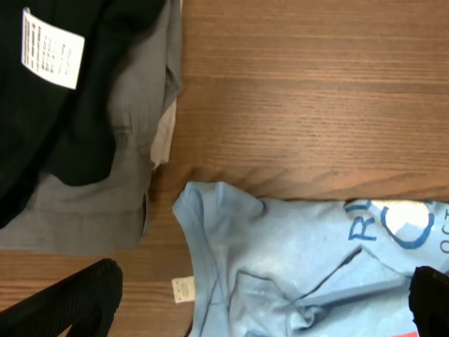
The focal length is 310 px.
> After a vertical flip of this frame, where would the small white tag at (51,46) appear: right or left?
left
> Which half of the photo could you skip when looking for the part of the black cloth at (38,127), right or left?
right
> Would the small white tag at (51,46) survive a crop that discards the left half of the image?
no
